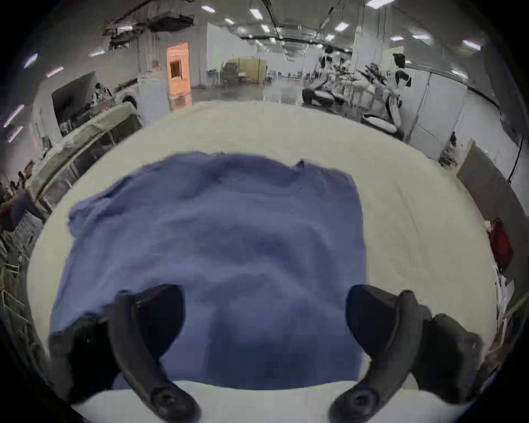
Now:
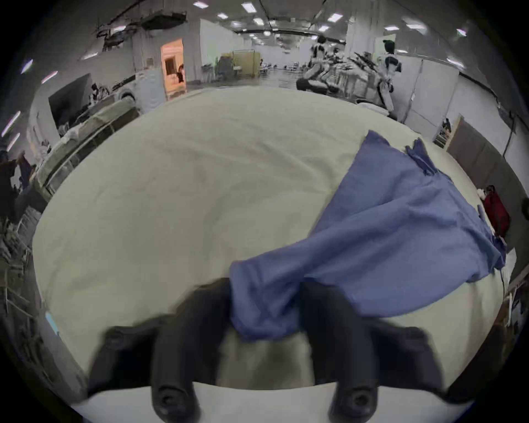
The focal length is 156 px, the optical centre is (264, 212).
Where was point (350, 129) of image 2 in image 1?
[387, 187]
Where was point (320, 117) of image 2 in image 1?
[354, 166]
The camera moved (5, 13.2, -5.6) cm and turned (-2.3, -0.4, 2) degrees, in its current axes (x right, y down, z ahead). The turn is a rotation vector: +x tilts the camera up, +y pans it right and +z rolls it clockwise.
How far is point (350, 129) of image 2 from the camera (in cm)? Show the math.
Same point in image 1: (387, 187)
Lens distortion: too large to triangulate
Depth: about 31.9 cm
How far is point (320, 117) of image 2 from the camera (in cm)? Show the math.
Same point in image 1: (354, 166)
Lens distortion: too large to triangulate
Depth: about 35.5 cm
